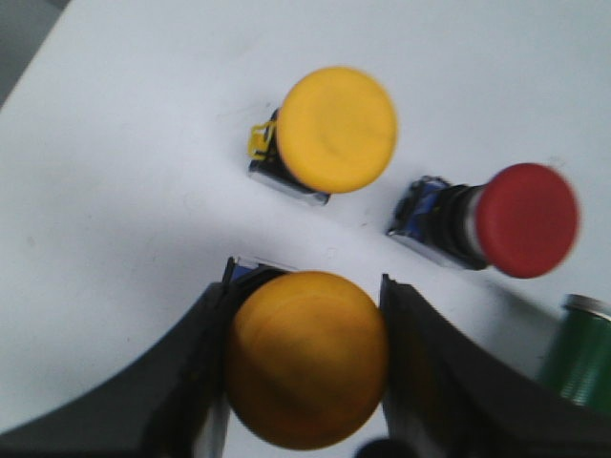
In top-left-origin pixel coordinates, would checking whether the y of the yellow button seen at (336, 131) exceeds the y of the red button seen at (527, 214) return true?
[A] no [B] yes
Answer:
[A] no
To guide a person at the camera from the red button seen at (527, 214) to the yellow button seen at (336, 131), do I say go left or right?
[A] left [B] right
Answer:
[A] left
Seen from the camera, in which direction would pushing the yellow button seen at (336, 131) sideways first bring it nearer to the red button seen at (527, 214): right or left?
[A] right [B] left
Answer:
[A] right
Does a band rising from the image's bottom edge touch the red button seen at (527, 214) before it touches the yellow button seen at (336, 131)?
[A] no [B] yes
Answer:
[B] yes
